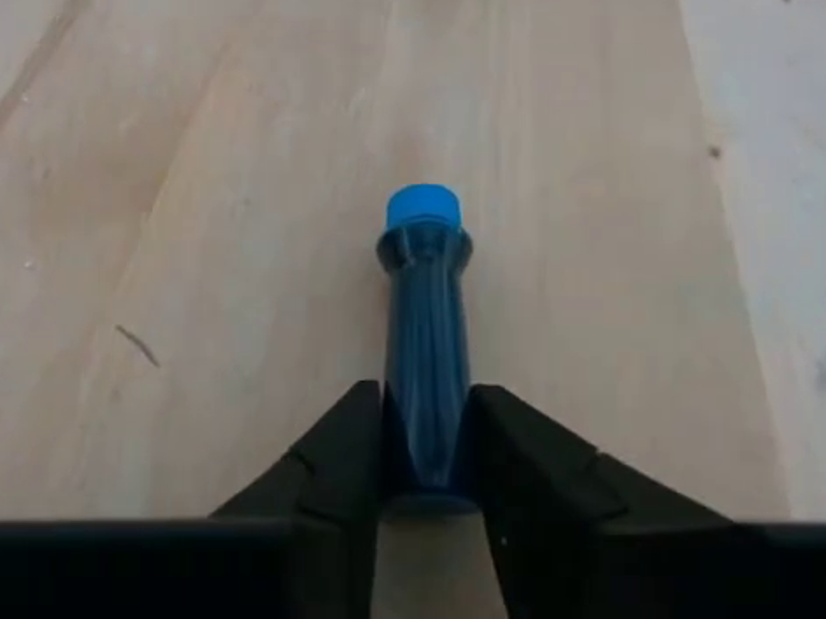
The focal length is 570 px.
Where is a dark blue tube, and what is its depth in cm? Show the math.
Position in the image: (427, 346)
Edge pixels: (389, 350), (466, 349)
Apparent span = sqrt((466 - 389)^2 + (350 - 349)^2) = 77 px
Physical span: about 1.4 cm
Depth = focal length * physical span / apparent span = 570 * 1.4 / 77 = 10.4 cm
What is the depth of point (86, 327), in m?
0.120
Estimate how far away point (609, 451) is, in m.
0.109
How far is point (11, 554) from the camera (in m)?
0.035
